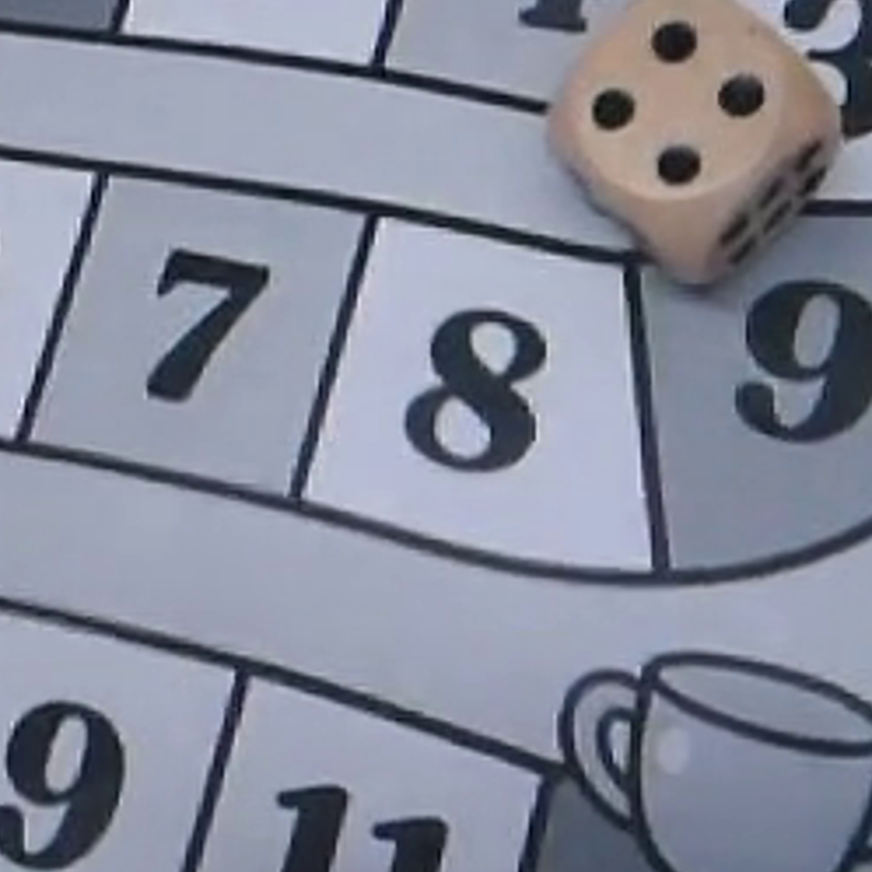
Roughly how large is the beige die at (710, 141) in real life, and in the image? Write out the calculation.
Actual size ~ 3.6 cm
Endpoints: (596, 27), (786, 217)
Size in pixels = sqrt((786 - 596)**2 + (217 - 27)**2) = 269 px
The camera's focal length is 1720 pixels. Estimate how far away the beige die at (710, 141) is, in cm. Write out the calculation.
Distance = focal length * actual size / size in pixels = 1720 * 3.6 / 269 = 23.0 cm
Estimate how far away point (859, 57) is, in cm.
24.2
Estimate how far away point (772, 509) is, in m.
0.23
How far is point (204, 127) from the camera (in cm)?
26.9
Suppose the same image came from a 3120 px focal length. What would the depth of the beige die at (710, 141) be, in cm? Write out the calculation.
Distance = focal length * actual size / size in pixels = 3120 * 3.6 / 269 = 41.8 cm
